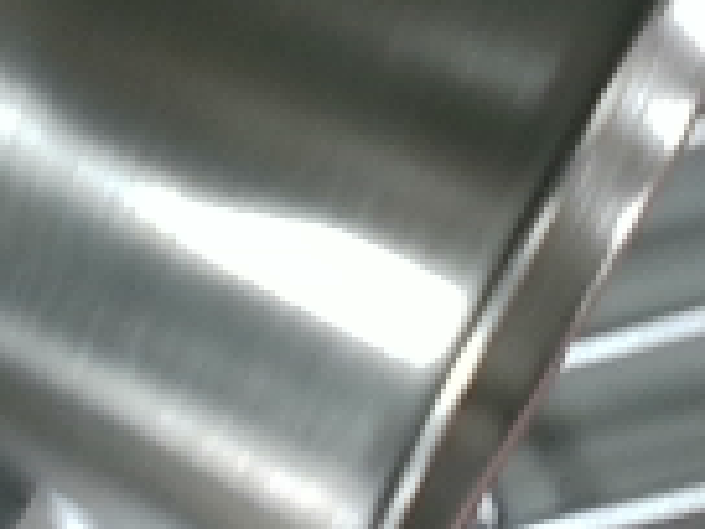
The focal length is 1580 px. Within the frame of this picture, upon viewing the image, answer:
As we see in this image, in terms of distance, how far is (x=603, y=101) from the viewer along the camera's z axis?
10.0 centimetres

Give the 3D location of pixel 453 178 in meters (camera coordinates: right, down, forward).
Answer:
(0.007, -0.006, 0.103)

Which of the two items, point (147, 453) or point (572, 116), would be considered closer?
point (572, 116)

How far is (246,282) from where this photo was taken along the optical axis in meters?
0.109

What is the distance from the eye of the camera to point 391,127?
0.104 metres

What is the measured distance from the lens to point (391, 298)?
0.347 feet

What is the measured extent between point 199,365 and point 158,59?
0.022 meters

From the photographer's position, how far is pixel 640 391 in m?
0.275

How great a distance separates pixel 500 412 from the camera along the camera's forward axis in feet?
0.678

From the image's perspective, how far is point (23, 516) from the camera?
0.694 feet

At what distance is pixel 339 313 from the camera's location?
10.7 cm

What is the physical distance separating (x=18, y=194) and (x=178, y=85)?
0.052 ft

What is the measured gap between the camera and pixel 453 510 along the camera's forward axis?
19.5 centimetres

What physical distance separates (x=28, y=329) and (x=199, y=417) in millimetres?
15

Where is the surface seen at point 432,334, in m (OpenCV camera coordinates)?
(0.005, 0.005, 0.105)

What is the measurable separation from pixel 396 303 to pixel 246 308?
0.011 metres

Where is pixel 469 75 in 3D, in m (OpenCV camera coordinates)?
(0.008, -0.012, 0.102)

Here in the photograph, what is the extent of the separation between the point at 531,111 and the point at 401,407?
0.022 meters
